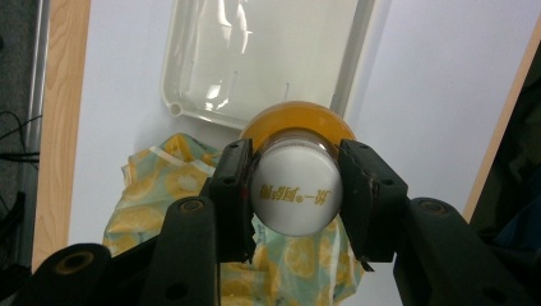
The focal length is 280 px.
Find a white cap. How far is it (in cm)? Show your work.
Position in the image: (295, 185)
Opposite edges: (296, 139), (296, 235)
Size in the image = 235 - 139 = 96 px
Real size ≈ 3.2 cm
Distance from the camera = focal length × real size / size in the image = 280 × 3.2 / 96 = 9.3 cm
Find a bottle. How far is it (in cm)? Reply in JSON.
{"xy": [297, 130], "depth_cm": 11.3}
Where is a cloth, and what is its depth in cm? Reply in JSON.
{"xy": [303, 270], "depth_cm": 28.6}
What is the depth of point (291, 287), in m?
0.29
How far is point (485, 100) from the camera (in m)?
0.30
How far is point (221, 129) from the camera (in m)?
0.34
